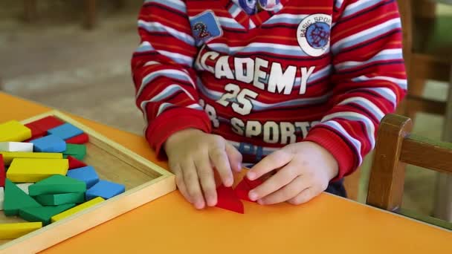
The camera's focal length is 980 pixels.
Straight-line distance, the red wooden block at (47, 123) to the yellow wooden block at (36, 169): 13.0 cm.
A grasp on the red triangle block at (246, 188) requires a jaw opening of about 3.0 cm.
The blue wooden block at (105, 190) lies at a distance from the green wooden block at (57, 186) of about 4.9 cm.
